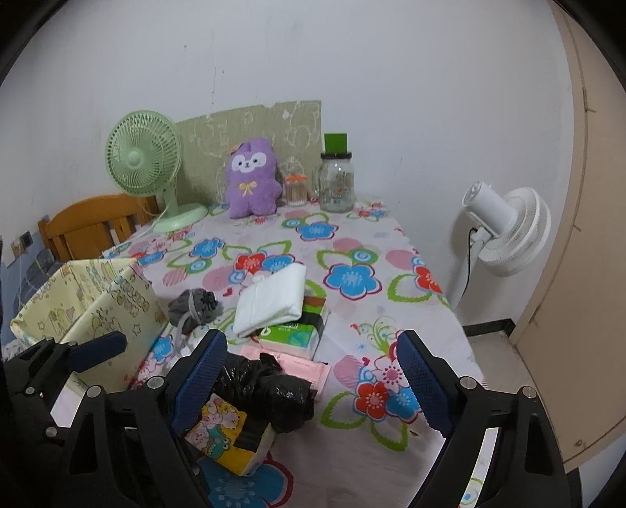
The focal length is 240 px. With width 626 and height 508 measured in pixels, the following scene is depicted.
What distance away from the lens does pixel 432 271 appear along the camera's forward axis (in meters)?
0.820

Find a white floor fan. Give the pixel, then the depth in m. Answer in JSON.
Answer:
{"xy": [504, 231], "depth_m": 0.504}

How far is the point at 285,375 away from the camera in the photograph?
0.557ft

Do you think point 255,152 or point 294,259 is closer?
point 294,259

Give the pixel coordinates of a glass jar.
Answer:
(336,183)

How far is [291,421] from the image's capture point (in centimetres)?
15.1

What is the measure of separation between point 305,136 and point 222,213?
0.315 metres

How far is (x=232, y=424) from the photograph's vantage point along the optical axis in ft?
0.487

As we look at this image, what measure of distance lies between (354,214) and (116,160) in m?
0.603

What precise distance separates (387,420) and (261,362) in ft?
0.394

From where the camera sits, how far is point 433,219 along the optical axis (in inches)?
27.94

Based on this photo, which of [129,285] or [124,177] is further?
[124,177]

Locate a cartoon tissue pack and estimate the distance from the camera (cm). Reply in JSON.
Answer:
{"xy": [222, 434], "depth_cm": 14.0}

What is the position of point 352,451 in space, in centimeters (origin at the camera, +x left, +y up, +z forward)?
(-3.3, -14.4, 14.6)

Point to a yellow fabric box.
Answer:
(90, 301)

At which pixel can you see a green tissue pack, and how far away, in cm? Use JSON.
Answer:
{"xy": [294, 335], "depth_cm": 22.5}

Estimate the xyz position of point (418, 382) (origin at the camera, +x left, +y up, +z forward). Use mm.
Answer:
(-45, -48, 85)

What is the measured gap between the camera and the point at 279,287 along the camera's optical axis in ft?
0.807

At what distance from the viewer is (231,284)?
0.344 m

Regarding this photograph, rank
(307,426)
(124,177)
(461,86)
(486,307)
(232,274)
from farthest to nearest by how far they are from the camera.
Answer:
(486,307) → (461,86) → (124,177) → (232,274) → (307,426)

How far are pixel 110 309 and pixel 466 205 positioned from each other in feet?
2.506

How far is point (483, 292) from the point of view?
0.892 meters

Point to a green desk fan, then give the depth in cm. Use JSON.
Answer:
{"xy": [144, 160], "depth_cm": 40.6}
